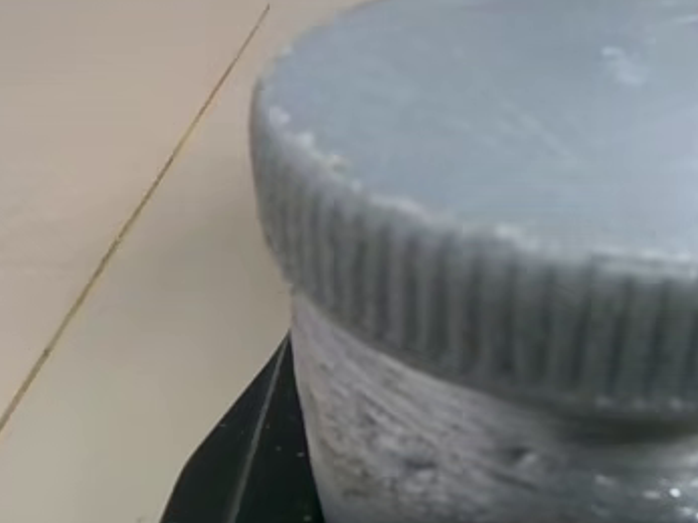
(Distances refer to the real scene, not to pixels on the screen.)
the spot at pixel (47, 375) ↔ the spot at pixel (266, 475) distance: 29 cm
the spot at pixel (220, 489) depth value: 7 cm
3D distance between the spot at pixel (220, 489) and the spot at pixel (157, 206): 37 cm
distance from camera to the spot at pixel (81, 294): 37 cm
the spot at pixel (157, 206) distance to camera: 42 cm
